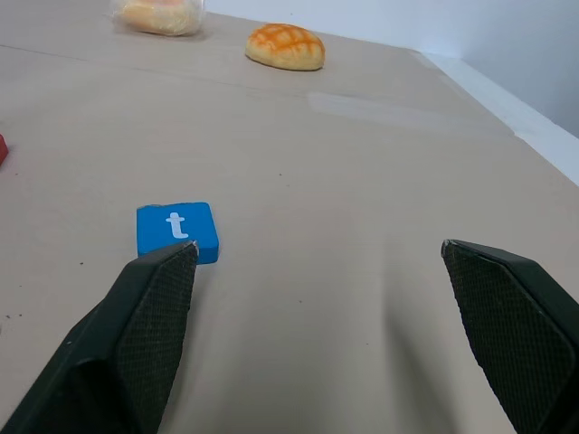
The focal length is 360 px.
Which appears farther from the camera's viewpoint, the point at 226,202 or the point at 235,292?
the point at 226,202

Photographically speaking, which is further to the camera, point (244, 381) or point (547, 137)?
point (547, 137)

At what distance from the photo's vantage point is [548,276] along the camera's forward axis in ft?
0.234

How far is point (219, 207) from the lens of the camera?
0.566 ft

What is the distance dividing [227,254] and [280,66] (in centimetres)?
30.0

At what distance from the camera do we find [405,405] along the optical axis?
0.350ft

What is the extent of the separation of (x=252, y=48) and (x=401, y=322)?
34.8 centimetres

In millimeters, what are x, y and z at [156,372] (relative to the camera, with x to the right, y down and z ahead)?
(-25, 30, 70)

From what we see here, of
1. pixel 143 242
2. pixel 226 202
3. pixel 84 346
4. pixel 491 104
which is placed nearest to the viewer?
pixel 84 346

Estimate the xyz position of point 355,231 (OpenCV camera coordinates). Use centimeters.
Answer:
(3.3, 0.7, 17.3)

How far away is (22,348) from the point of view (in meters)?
0.102

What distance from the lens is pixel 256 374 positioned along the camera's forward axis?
10.7 centimetres

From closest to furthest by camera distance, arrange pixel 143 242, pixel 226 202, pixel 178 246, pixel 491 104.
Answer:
pixel 178 246, pixel 143 242, pixel 226 202, pixel 491 104

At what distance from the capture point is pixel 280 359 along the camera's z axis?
0.370ft

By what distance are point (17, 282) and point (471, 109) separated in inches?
16.94

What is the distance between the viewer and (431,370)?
11.7 centimetres

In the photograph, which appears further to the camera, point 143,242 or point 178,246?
point 143,242

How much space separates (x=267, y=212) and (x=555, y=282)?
0.123 metres

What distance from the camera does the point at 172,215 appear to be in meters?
0.147

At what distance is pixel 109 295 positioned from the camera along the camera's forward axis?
0.216 ft

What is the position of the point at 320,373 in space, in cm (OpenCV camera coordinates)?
(1.1, 4.9, 11.1)

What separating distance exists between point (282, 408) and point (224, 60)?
1.204ft

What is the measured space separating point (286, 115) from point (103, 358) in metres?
0.253
